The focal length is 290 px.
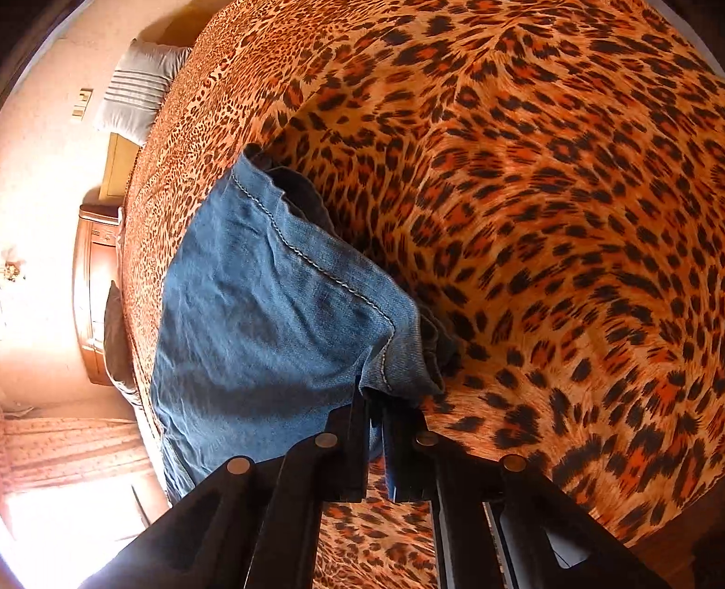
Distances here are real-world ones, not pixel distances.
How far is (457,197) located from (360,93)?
0.096 metres

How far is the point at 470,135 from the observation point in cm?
10.4

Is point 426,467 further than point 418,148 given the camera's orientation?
No

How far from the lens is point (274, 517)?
0.152 ft

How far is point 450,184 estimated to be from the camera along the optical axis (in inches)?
4.40

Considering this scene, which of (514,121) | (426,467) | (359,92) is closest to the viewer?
(426,467)

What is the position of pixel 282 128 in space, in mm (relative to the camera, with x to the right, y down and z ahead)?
(-61, -126, 183)

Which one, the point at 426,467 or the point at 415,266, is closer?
the point at 426,467

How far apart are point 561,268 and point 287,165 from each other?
0.574 feet

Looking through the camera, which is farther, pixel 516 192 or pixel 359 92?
pixel 359 92

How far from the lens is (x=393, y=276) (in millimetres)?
129

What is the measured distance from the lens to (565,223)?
0.283 feet

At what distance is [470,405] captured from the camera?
0.354 feet

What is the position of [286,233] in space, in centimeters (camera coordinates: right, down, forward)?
(-3.8, -3.1, 13.7)

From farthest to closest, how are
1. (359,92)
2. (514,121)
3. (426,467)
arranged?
(359,92) → (514,121) → (426,467)

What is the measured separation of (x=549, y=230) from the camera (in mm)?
90

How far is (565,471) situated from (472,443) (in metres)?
0.047

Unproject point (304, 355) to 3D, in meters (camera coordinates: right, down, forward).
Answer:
(-0.030, 0.031, 0.141)

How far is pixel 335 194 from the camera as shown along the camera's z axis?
0.500 feet

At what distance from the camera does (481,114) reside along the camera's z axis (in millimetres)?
100

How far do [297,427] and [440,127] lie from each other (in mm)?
176

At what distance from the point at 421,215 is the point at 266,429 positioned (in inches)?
6.20
